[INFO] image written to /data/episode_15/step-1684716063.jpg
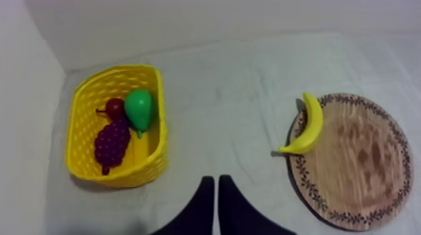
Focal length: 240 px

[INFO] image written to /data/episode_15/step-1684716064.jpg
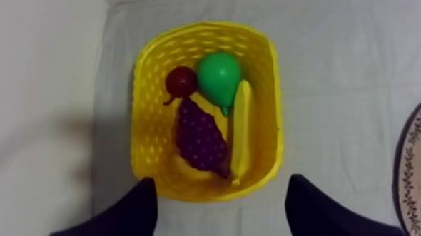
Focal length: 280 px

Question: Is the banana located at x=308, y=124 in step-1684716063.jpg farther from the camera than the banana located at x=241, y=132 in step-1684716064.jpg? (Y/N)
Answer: Y

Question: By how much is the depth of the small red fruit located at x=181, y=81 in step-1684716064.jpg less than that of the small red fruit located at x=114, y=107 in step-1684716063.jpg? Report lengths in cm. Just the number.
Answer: 6.7

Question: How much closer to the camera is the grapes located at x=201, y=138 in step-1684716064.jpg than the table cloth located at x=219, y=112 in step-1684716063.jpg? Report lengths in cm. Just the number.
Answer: 14.6

